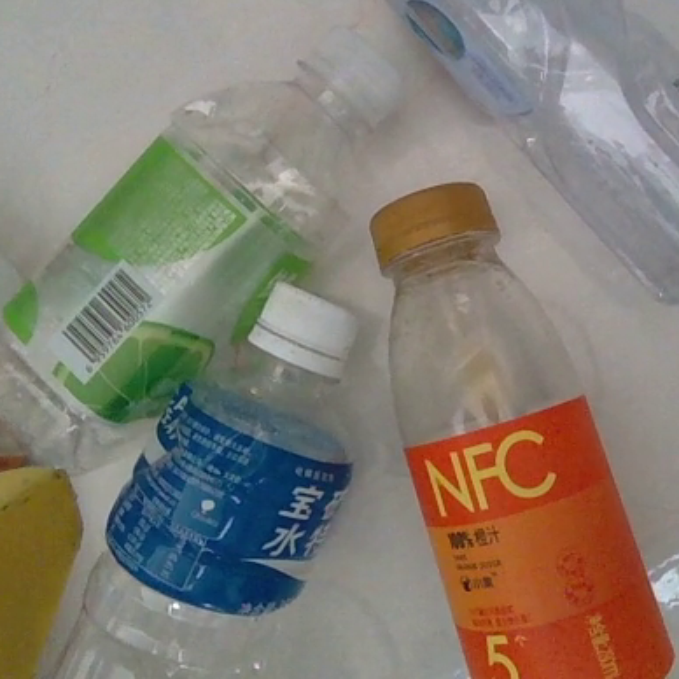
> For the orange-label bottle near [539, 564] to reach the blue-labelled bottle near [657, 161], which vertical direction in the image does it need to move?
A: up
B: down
A
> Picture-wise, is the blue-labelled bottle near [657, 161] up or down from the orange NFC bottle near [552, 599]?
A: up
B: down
A
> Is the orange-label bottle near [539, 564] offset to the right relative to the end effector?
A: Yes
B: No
A
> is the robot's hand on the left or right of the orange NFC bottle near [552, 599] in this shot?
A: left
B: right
A
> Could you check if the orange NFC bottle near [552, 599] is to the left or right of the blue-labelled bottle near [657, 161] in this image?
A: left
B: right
A
